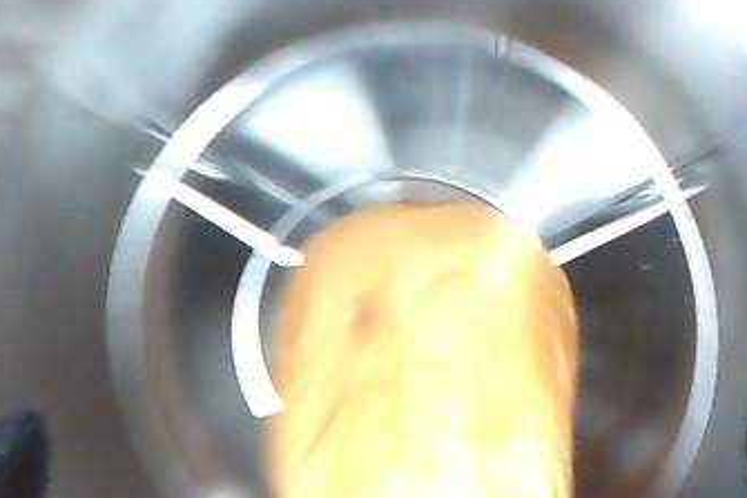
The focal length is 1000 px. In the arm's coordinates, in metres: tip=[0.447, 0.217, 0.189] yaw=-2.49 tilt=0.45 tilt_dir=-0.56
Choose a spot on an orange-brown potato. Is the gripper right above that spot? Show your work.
Orange-brown potato: at (424, 472)
Spot straight below the gripper: (418, 422)
Offset right in the picture ≈ 0.002 m
Offset up in the picture ≈ -0.006 m
Picture right, in the arm's axes = (cos(yaw), sin(yaw)) = (cos(-2.49), sin(-2.49)) = (-0.795, -0.606)
Picture up, in the arm's axes = (-sin(yaw), cos(yaw)) = (0.606, -0.795)
Move = offset right × picture right + offset up × picture up = 0.002 × (-0.795, -0.606) + (-0.006) × (0.606, -0.795) = (-0.005, 0.004) m
Goal = tip + move = (0.447, 0.217) + (-0.005, 0.004) = (0.442, 0.221) m
Distance to move = √((-0.005)² + 0.004²) = 0.006 m
Lined up (within 0.02 m)? 0.006 < 0.02, so yes
